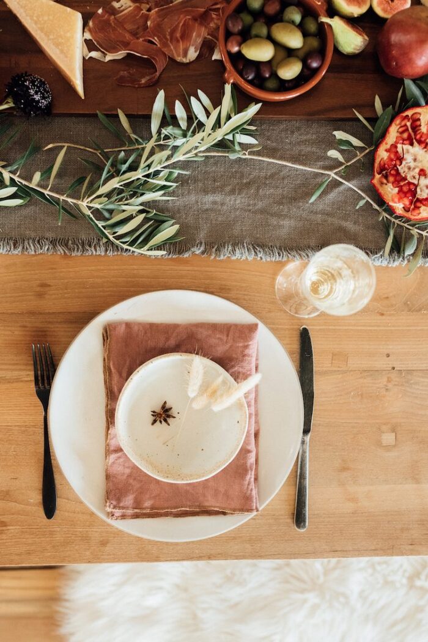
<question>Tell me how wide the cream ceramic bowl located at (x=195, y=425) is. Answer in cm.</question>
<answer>My estimate is 14.2 centimetres.</answer>
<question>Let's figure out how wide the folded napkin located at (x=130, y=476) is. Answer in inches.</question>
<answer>About 6.5 inches, judging by the image.</answer>
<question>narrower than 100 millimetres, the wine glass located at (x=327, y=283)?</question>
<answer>yes</answer>
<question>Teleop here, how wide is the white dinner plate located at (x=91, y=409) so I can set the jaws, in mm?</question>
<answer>Best guess: 278 millimetres.</answer>
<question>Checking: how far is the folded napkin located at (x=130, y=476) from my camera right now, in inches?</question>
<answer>Around 30.0 inches.</answer>
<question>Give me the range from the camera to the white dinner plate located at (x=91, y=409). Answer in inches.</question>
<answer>Around 30.0 inches.</answer>
